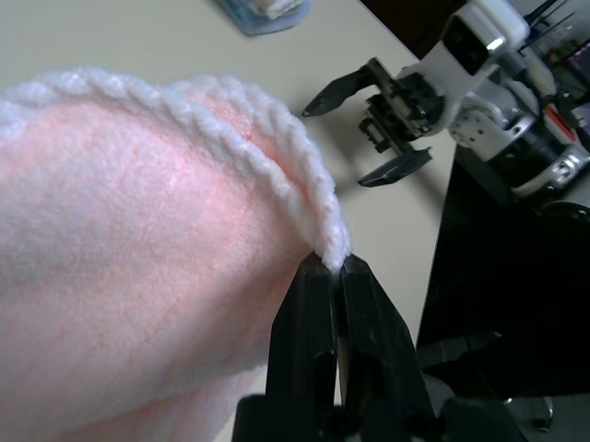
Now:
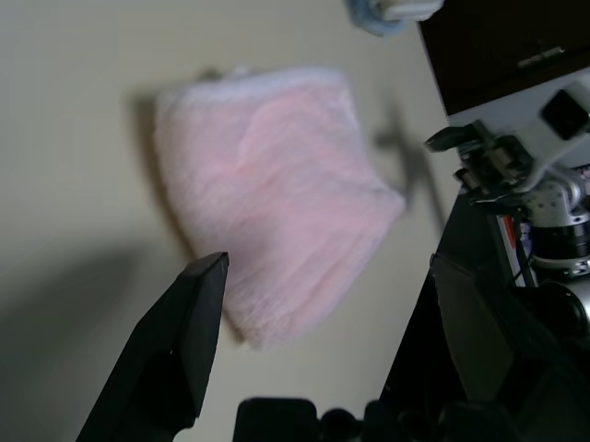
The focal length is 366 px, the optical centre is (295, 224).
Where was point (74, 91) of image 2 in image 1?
out of view
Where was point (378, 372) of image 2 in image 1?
hidden
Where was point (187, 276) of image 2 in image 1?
on the gripper
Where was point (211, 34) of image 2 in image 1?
hidden
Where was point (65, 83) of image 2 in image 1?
out of view
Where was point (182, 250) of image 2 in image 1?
hidden
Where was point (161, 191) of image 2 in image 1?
hidden
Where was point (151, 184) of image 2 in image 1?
hidden
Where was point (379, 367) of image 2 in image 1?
hidden
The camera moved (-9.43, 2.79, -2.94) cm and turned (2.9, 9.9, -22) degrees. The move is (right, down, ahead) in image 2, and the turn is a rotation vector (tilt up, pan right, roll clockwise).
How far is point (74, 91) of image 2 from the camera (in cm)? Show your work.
In image 1: out of view, so can't triangulate
Depth ≈ 15.3 cm
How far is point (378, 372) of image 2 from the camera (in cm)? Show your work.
In image 1: hidden, so can't triangulate
Depth ≈ 31.1 cm
